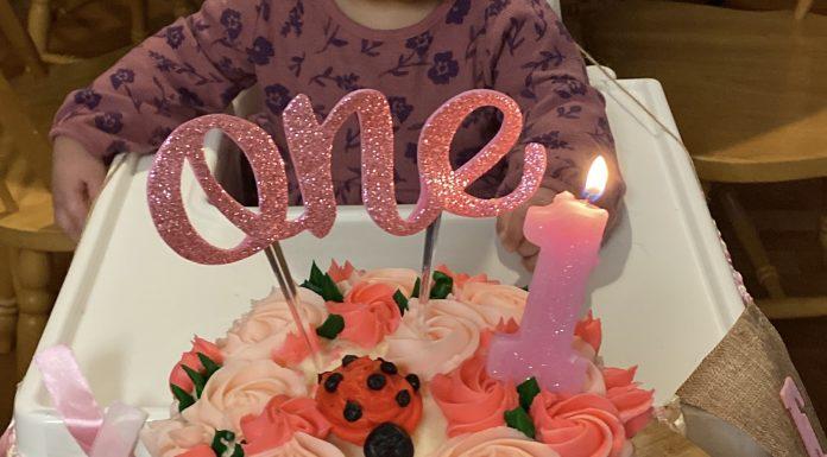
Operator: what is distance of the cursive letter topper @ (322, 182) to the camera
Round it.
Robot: It's 53cm away.
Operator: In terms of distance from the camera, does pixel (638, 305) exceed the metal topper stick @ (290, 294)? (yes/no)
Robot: Yes.
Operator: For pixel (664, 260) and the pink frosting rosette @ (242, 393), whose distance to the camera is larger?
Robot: The more distant is pixel (664, 260).
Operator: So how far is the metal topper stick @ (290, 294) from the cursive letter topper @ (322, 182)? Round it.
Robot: Just about 6cm.
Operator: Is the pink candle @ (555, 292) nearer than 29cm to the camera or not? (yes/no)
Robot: No.
